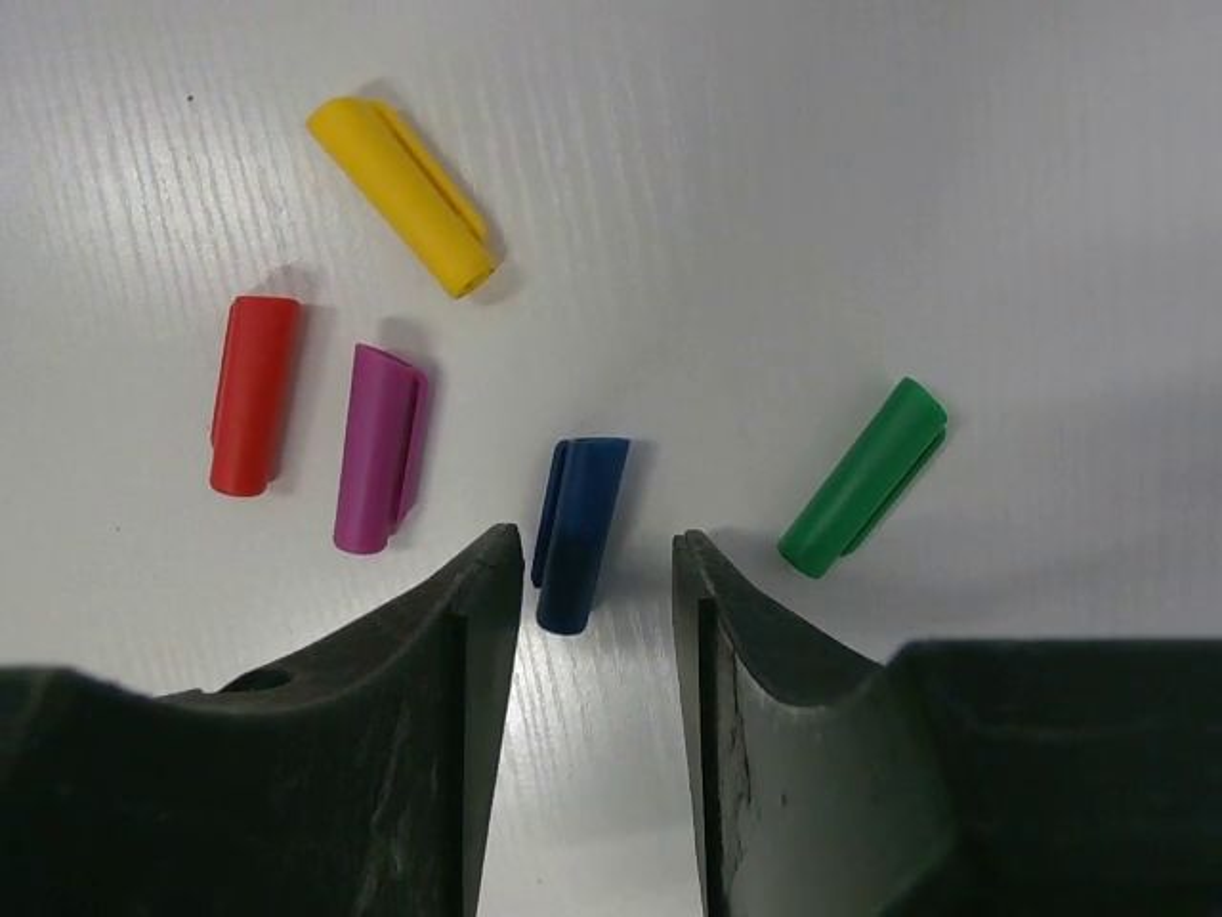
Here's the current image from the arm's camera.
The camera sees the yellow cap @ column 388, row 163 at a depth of 13.7cm.
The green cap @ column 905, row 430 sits 14.0cm from the camera.
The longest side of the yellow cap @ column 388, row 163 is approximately 4.2cm.
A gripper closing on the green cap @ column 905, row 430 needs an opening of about 1.3cm.
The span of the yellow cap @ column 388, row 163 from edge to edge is 1.4cm.
